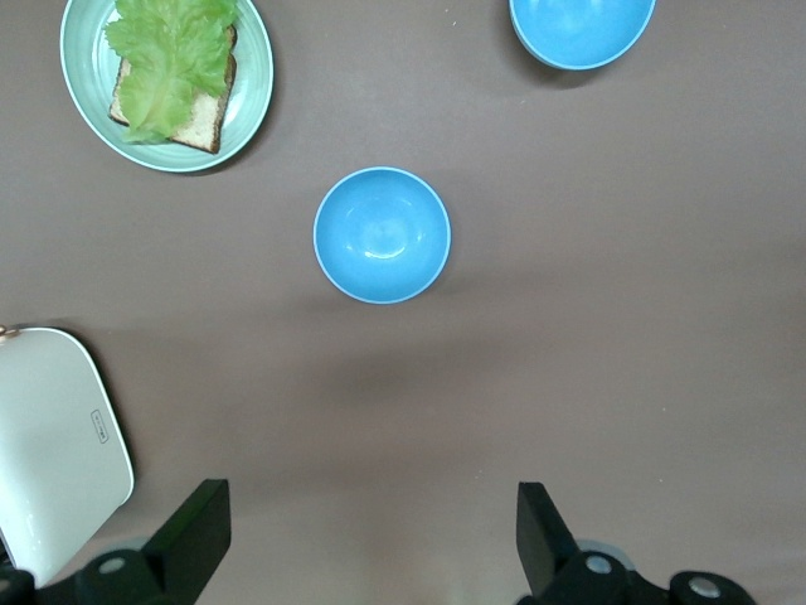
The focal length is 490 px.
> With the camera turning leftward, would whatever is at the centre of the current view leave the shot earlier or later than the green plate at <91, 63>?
earlier
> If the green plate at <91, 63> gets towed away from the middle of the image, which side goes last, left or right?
right
